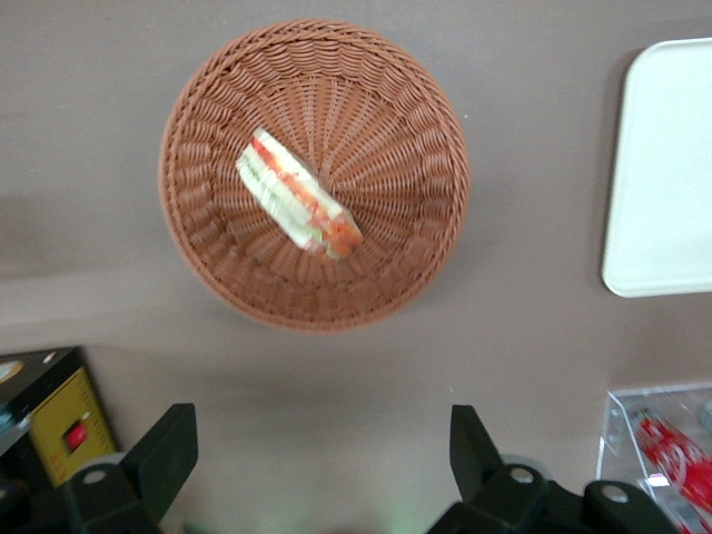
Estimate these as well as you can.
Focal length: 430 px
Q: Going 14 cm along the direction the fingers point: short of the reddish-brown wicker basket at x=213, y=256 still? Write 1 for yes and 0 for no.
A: 1
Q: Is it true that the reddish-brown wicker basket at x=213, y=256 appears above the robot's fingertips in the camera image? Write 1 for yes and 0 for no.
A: 1
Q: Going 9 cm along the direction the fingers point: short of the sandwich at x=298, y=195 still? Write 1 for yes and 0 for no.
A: 1
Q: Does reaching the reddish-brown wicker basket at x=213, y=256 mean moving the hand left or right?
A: left
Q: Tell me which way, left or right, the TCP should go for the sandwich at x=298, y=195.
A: left
